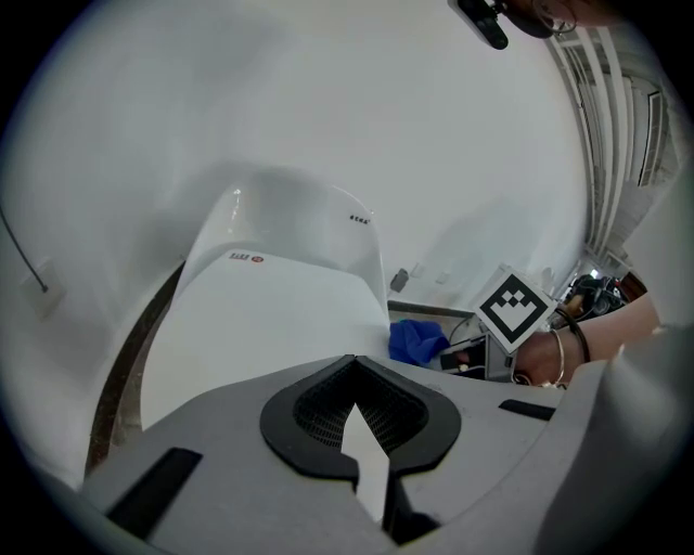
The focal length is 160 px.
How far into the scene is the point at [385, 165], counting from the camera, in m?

Close to 0.577 metres.

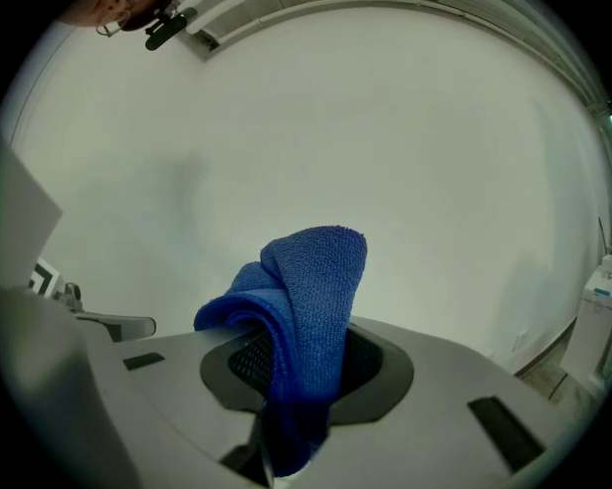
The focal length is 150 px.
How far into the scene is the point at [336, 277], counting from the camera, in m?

Close to 0.086 metres.

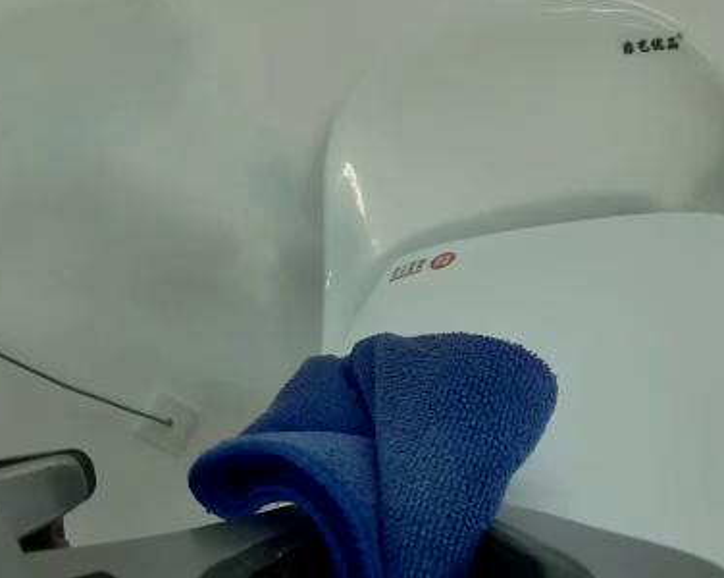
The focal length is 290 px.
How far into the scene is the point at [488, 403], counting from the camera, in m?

Close to 0.073 metres.

